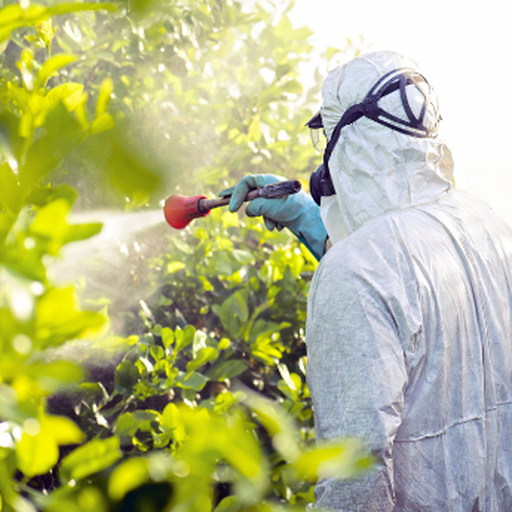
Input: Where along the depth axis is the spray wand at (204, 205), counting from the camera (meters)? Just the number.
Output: 1.348
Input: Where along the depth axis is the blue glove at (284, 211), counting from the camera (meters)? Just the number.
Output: 1.430
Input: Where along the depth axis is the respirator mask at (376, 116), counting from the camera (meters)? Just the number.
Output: 1.079
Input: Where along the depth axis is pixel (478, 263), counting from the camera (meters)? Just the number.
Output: 1.038
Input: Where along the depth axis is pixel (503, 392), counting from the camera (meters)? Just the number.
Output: 1.032
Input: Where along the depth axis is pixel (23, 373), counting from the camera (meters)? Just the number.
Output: 0.424
